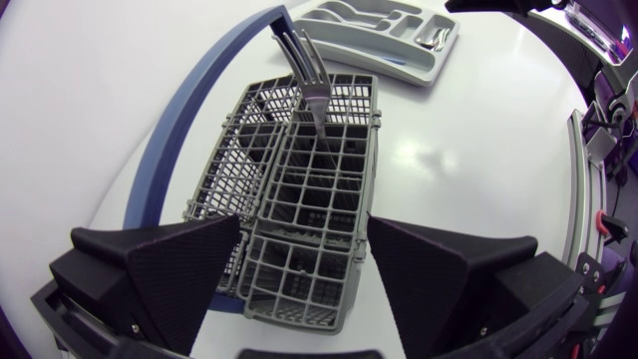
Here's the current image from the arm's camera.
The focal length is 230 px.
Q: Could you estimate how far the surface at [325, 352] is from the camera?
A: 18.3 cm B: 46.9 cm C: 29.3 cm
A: A
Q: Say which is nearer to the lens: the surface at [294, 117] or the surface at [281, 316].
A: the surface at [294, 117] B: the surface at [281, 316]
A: B
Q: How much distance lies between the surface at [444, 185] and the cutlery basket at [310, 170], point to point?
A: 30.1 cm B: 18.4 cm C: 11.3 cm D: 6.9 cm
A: B
